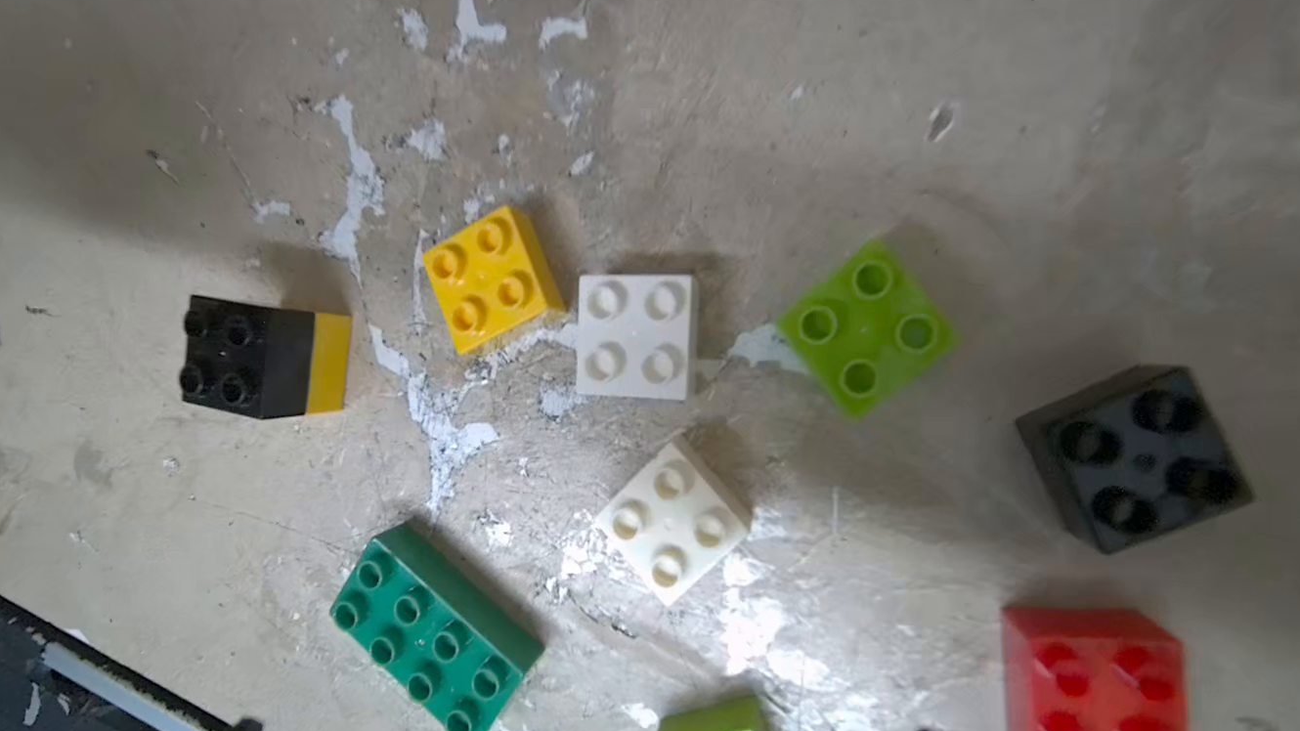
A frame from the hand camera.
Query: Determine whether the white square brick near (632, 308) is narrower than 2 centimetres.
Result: no
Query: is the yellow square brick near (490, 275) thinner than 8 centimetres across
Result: yes
